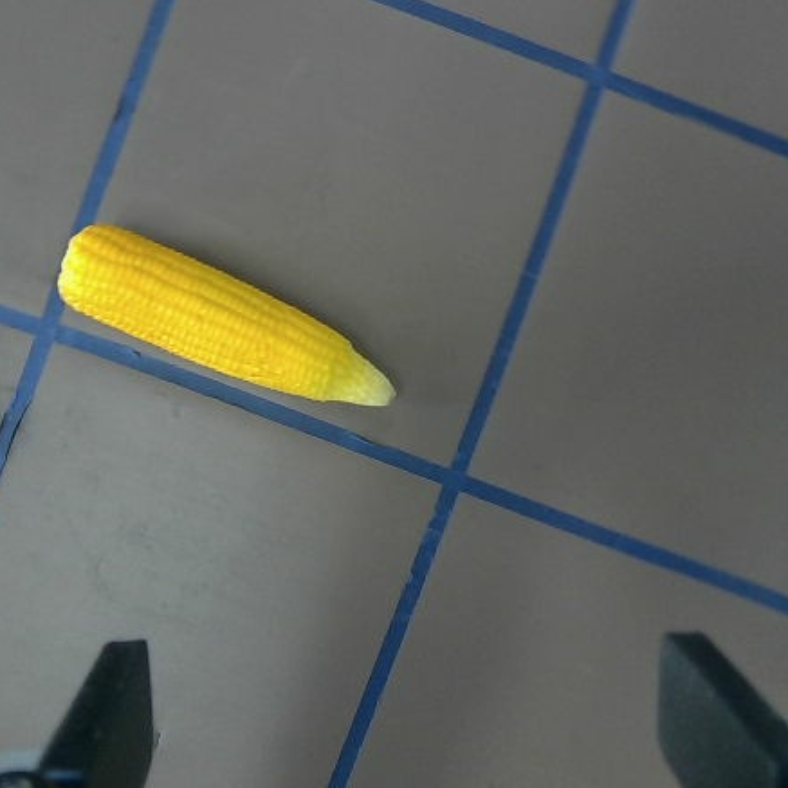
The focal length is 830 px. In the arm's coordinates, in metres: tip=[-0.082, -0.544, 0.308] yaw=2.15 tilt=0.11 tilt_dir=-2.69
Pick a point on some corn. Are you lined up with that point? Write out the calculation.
Corn: at (121, 278)
Where the gripper would land: (348, 463)
Gap right in the picture ≈ -0.114 m
Gap up in the picture ≈ 0.100 m
Picture right, in the arm's axes = (cos(yaw), sin(yaw)) = (cos(2.15), sin(2.15)) = (-0.547, 0.837)
Picture up, in the arm's axes = (-sin(yaw), cos(yaw)) = (-0.837, -0.547)
Move = gap right * picture right + gap up * picture up = -0.114 * (-0.547, 0.837) + 0.100 * (-0.837, -0.547) = (-0.021, -0.150) m
New position = tip + move = (-0.082, -0.544) + (-0.021, -0.150) = (-0.103, -0.694) m
Length of the move = sqrt((-0.021)^2 + (-0.150)^2) = 0.151 m
Lined up (within 0.02 m)? 0.151 >= 0.02, so no
